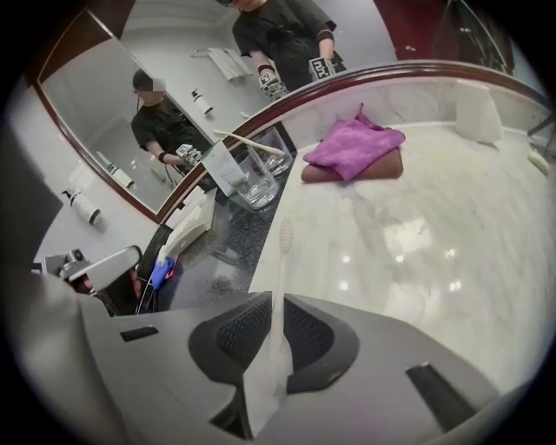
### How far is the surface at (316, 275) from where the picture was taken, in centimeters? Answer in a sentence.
Relative to the camera, the surface at (316, 275) sits at a depth of 13.3 centimeters.

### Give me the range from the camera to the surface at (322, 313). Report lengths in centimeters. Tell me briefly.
The depth of the surface at (322, 313) is 7.1 centimeters.

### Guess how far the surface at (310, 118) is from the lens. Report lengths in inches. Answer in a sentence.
Measured from the camera, the surface at (310, 118) is 9.5 inches away.

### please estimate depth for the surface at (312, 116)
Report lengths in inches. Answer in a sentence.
The distance from the camera to the surface at (312, 116) is 9.3 inches.

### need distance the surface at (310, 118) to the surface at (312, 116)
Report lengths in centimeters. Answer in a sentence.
The actual distance between the surface at (310, 118) and the surface at (312, 116) is close to 0.6 centimeters.

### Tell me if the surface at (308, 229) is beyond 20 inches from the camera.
no

